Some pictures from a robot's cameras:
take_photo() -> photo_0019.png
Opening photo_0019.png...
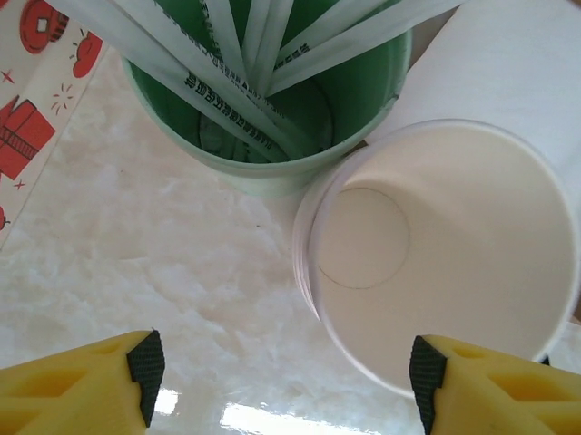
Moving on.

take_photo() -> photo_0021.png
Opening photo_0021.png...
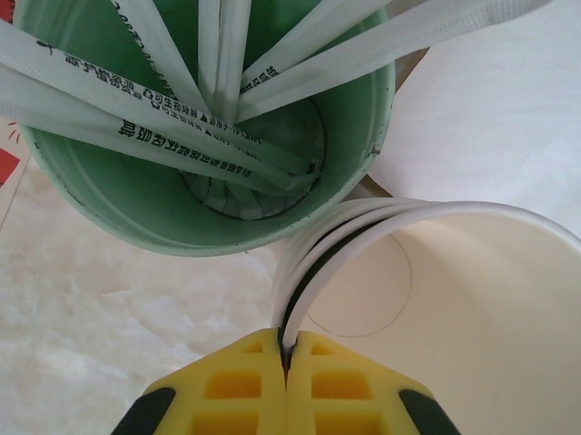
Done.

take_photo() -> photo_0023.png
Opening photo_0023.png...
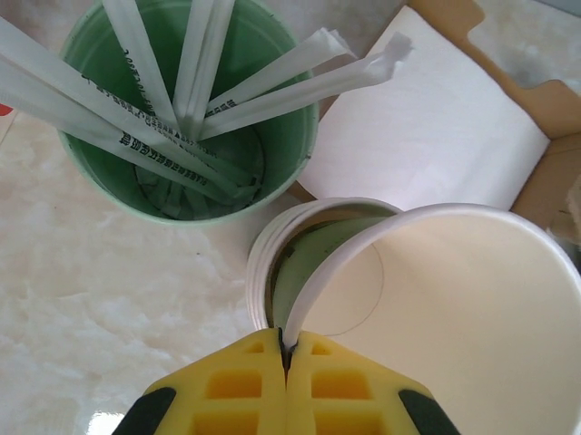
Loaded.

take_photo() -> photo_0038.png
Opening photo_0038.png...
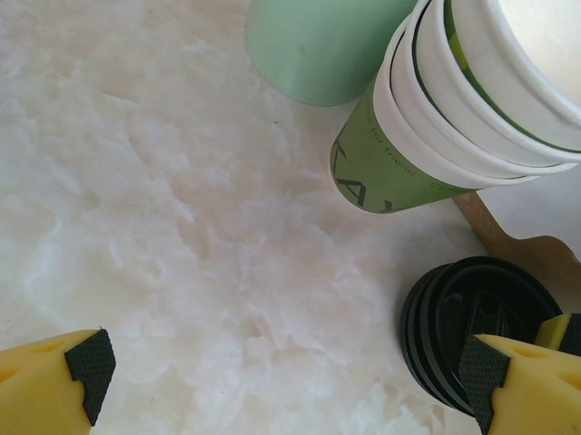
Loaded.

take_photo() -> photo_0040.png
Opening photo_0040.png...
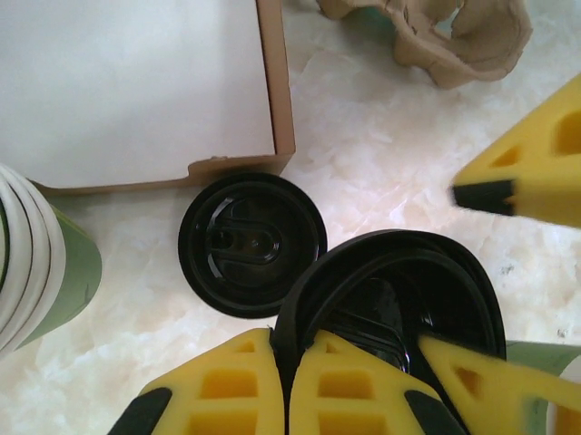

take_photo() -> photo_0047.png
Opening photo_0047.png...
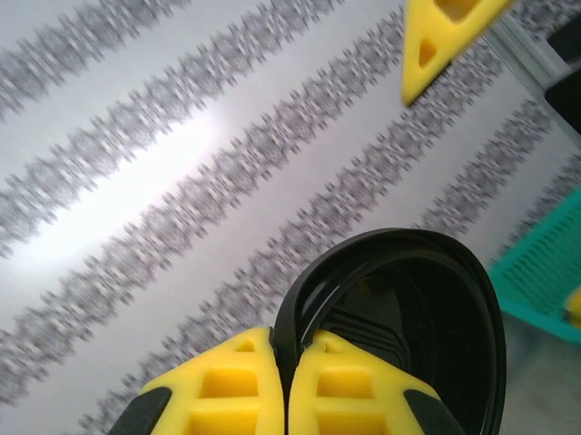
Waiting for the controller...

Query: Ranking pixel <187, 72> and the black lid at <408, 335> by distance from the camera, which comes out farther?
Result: pixel <187, 72>
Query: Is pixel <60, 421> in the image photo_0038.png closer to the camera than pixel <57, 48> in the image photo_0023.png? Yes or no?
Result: Yes
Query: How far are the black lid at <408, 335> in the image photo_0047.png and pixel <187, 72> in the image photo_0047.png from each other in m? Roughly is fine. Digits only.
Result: 0.49
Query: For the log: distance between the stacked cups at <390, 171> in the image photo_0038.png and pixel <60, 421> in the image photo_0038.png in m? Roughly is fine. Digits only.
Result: 0.15
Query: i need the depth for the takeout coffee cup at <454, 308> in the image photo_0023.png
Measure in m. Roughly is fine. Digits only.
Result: 0.14
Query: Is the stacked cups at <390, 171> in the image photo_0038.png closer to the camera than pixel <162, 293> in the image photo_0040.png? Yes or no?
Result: Yes
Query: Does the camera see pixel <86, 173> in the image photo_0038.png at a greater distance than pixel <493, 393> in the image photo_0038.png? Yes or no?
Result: Yes
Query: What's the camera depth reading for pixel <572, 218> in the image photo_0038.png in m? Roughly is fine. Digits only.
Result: 0.27
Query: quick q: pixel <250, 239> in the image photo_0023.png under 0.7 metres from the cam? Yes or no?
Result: Yes
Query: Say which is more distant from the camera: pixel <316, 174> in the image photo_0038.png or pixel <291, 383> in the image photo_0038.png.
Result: pixel <316, 174> in the image photo_0038.png
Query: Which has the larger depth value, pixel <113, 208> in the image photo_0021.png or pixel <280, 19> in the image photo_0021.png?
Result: pixel <280, 19> in the image photo_0021.png
